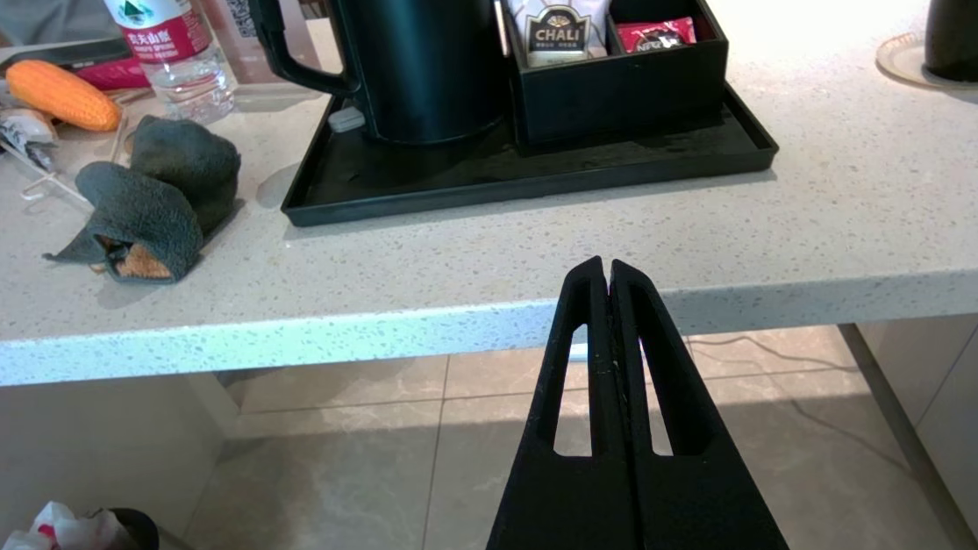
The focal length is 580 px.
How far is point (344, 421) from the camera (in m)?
1.391
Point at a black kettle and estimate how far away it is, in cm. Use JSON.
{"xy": [422, 79], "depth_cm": 44.2}
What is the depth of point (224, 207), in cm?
41.2
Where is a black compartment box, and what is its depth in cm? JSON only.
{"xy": [617, 94], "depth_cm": 46.2}
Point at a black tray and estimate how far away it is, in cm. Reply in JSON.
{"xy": [364, 180], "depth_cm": 44.5}
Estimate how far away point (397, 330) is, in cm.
34.0
